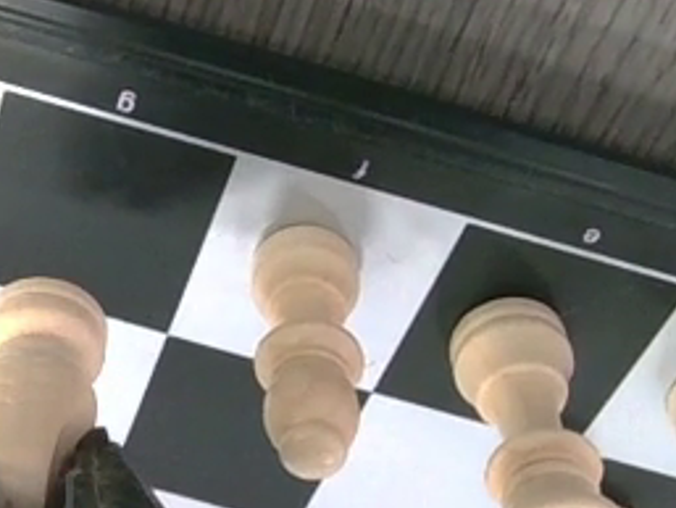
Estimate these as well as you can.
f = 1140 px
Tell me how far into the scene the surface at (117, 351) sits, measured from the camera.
Roughly 189 mm.
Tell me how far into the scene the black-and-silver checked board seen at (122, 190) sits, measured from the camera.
Roughly 171 mm.
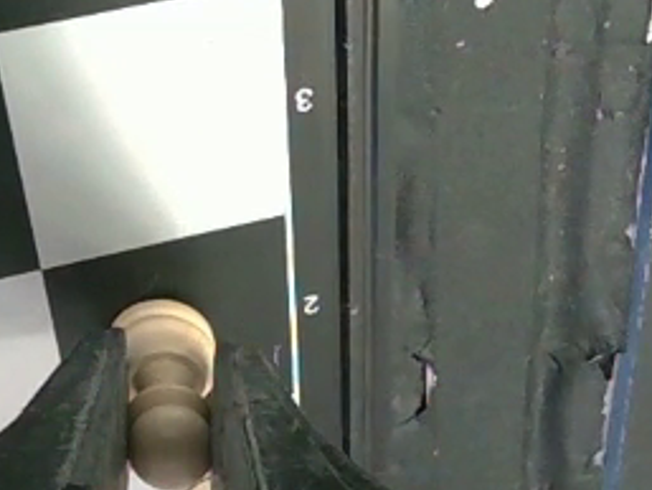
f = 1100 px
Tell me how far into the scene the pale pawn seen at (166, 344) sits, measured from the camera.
Roughly 152 mm.
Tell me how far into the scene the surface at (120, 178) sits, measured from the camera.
Roughly 144 mm.
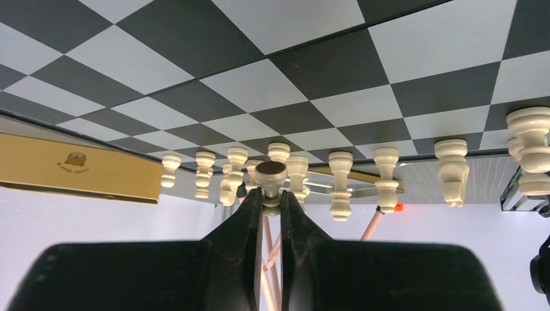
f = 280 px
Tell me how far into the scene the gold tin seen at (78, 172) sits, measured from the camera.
Roughly 314 mm.
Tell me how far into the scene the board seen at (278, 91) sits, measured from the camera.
Roughly 124 mm.
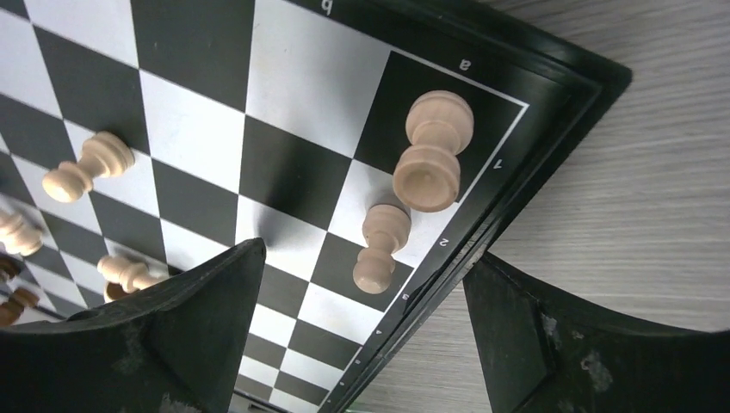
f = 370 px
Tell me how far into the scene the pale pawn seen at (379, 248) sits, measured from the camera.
Roughly 118 mm.
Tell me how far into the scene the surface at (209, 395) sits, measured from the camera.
Roughly 101 mm.
